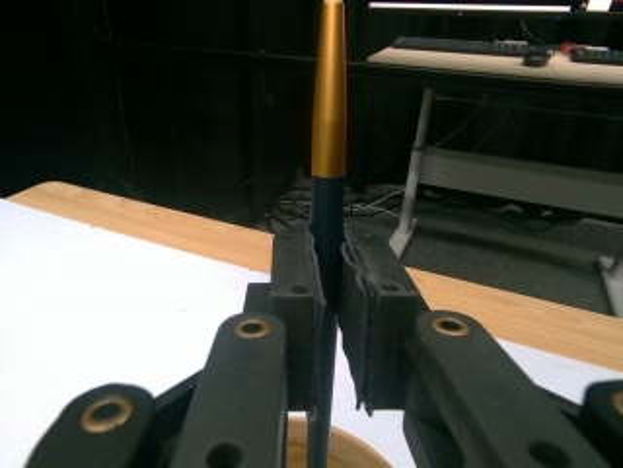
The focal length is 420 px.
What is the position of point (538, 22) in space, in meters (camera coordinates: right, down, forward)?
(0.755, -0.706, 1.449)

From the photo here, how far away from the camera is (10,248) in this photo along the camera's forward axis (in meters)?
0.41

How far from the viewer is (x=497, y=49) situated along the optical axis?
126.6 cm

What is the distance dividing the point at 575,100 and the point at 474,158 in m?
0.69

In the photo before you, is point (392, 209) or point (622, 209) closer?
point (622, 209)

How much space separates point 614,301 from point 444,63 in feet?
3.46

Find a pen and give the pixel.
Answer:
[326,147]

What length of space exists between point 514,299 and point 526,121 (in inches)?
60.62

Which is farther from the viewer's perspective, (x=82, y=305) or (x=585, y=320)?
(x=585, y=320)

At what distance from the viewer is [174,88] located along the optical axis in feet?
4.70

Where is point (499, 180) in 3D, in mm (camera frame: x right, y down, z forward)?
(697, -200, 1615)

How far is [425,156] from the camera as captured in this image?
5.410 ft

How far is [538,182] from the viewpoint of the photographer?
157.6 centimetres

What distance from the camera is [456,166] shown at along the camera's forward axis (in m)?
1.63

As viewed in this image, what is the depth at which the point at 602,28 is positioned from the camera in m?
1.42

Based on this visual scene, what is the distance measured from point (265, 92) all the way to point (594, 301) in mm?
1382

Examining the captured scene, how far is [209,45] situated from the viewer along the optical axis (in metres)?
1.40
